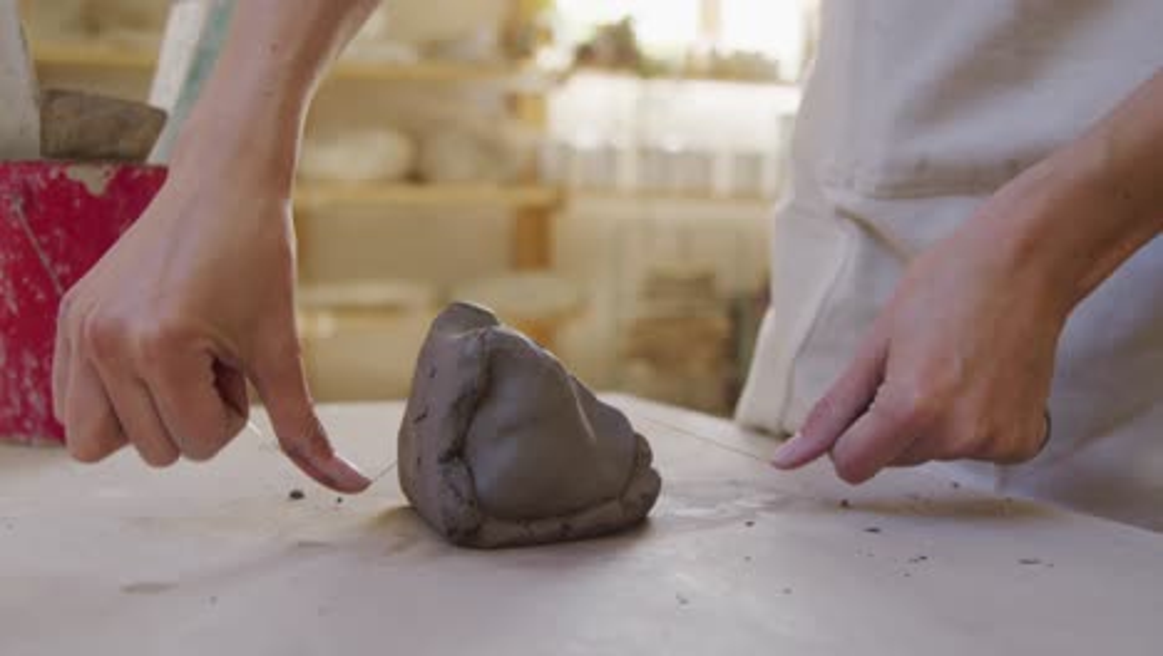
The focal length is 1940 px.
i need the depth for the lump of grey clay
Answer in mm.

1014

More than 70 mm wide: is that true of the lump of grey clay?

yep

